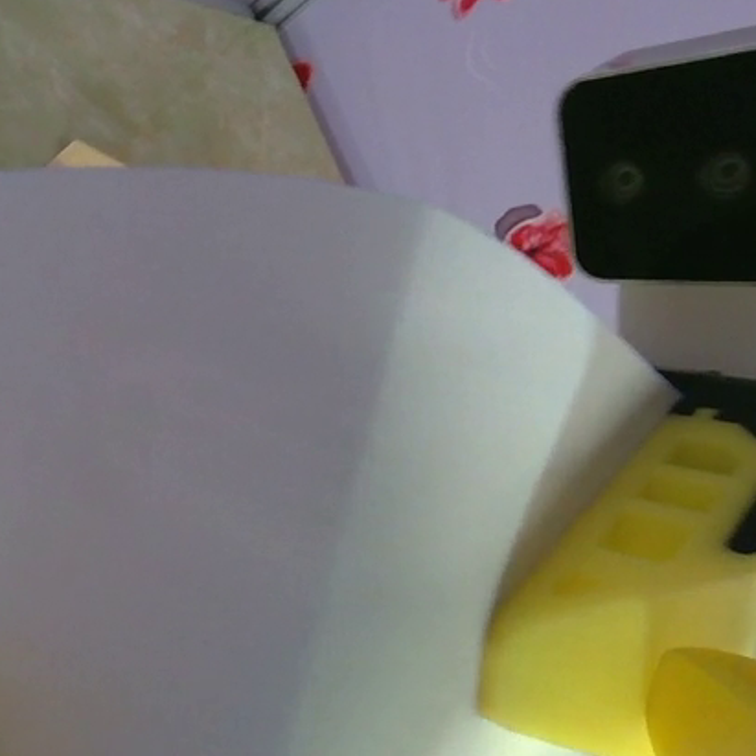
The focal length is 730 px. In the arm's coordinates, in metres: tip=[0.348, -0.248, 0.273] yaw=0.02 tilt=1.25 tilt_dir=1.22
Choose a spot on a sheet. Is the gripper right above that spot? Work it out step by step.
Sheet: at (173, 523)
Spot straight below the gripper: (289, 635)
Offset right in the image ≈ -0.022 m
Offset up in the image ≈ 0.008 m
Image right, in the arm's axes = (cos(yaw), sin(yaw)) = (cos(0.02), sin(0.02)) = (1.000, 0.020)
Image up, in the arm's axes = (-sin(yaw), cos(yaw)) = (-0.020, 1.000)
Move = offset right · image right + offset up · image up = -0.022 · (1.000, 0.020) + 0.008 · (-0.020, 1.000) = (-0.022, 0.008) m
Goal = tip + move = (0.348, -0.248) + (-0.022, 0.008) = (0.326, -0.240) m
Distance to move = √((-0.022)² + 0.008²) = 0.023 m
Lined up (within 0.02 m)? 0.023 ≥ 0.02, so no
